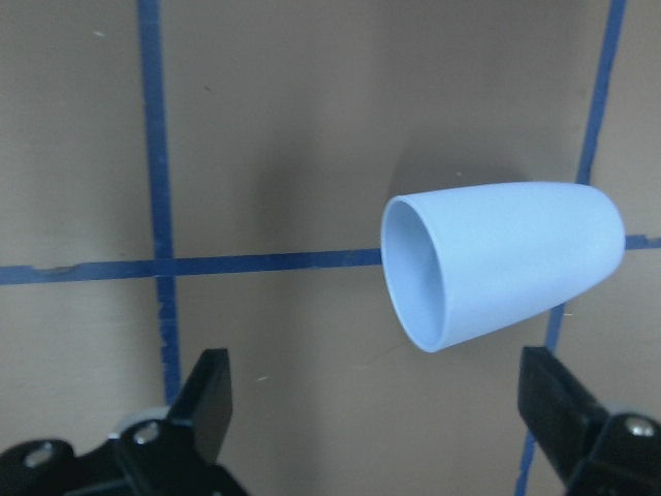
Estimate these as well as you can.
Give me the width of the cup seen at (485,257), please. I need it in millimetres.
69 mm

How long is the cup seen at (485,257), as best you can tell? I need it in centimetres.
12.7 cm

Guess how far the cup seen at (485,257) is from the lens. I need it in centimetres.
21.6 cm

